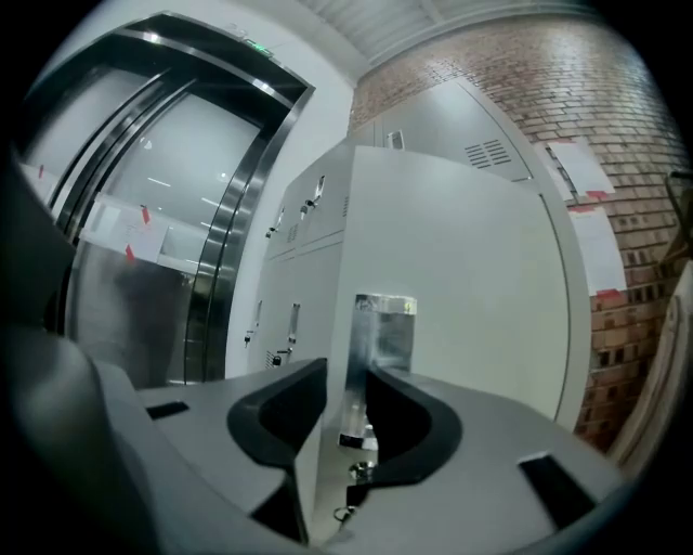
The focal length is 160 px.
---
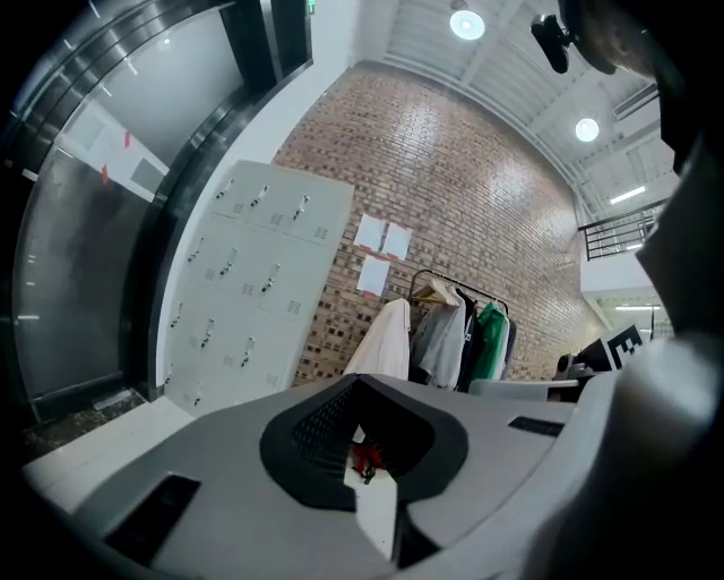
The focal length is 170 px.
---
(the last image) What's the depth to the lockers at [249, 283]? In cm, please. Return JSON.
{"answer_cm": 86.9}

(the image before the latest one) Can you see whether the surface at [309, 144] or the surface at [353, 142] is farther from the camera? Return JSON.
{"answer": "surface at [309, 144]"}

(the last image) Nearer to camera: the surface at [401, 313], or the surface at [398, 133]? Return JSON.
{"answer": "surface at [401, 313]"}

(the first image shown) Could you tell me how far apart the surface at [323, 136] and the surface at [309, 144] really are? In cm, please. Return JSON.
{"answer_cm": 27.3}

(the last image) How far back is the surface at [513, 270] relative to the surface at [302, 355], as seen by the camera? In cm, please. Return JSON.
{"answer_cm": 37.4}

